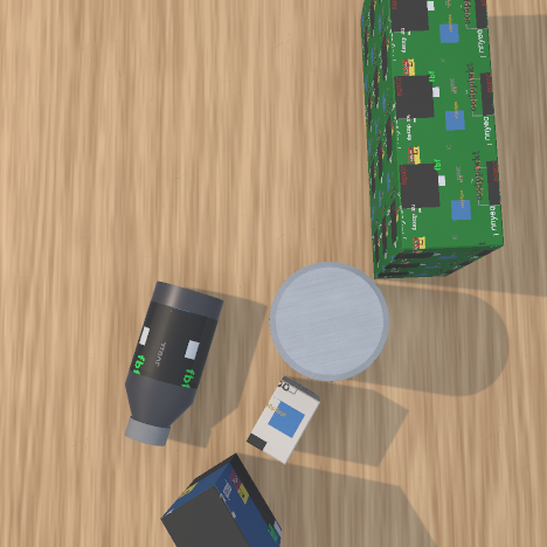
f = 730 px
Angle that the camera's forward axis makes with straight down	7°
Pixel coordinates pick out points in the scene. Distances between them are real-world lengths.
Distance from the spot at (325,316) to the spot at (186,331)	11 cm
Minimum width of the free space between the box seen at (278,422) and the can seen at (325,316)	1 cm
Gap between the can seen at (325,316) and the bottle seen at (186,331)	4 cm
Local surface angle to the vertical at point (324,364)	90°
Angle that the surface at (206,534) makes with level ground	0°
